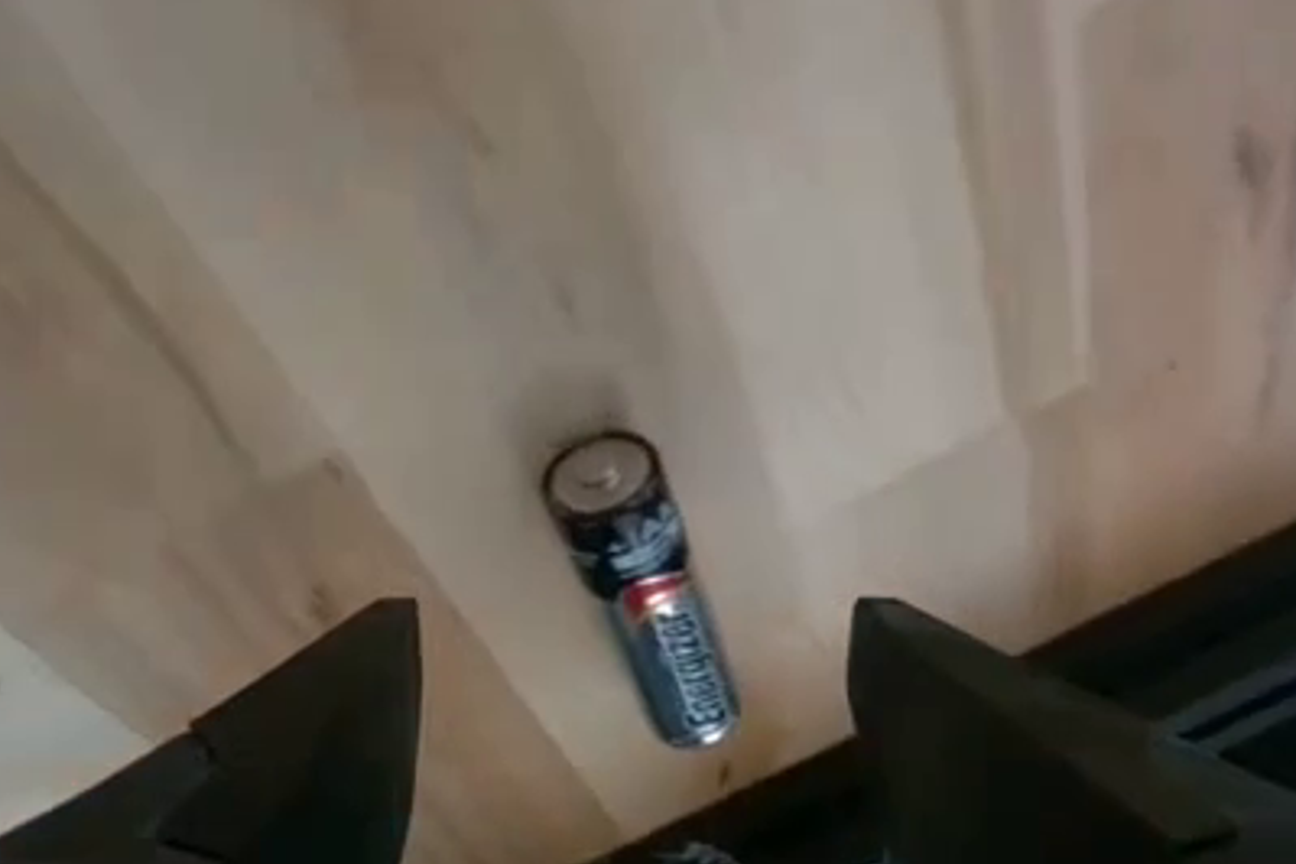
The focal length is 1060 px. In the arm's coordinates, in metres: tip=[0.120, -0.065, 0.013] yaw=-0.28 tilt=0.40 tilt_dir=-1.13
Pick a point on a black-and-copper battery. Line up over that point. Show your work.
Black-and-copper battery: pixel (602, 482)
Spot straight below the gripper: (598, 563)
Offset right in the image: about 0.001 m
Offset up in the image: about 0.010 m
Image right, in the arm's axes = (cos(yaw), sin(yaw)) = (cos(-0.28), sin(-0.28)) = (0.961, -0.276)
Image up, in the arm's axes = (-sin(yaw), cos(yaw)) = (0.276, 0.961)
Move = offset right * image right + offset up * image up = 0.001 * (0.961, -0.276) + 0.010 * (0.276, 0.961) = (0.004, 0.009) m
Target = tip + move = (0.120, -0.065) + (0.004, 0.009) = (0.124, -0.056) m
Length of the move = sqrt(0.004^2 + 0.009^2) = 0.010 m
Lined up before moving (within 0.02 m)? 0.010 < 0.02, so yes
